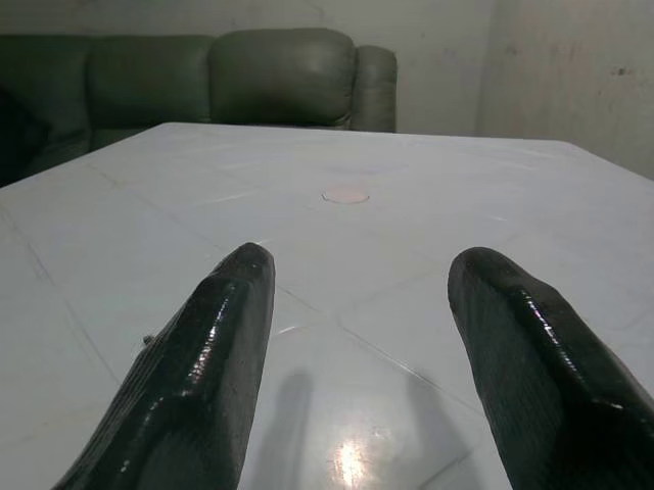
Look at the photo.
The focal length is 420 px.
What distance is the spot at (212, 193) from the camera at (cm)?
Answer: roughly 47.2 centimeters
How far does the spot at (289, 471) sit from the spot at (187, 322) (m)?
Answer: roughly 0.128 meters
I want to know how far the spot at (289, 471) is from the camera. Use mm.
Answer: roughly 167 millimeters
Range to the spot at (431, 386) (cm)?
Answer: roughly 20.9 centimeters
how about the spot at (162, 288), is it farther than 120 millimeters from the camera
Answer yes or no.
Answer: yes
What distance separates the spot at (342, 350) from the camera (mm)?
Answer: roughly 232 millimeters
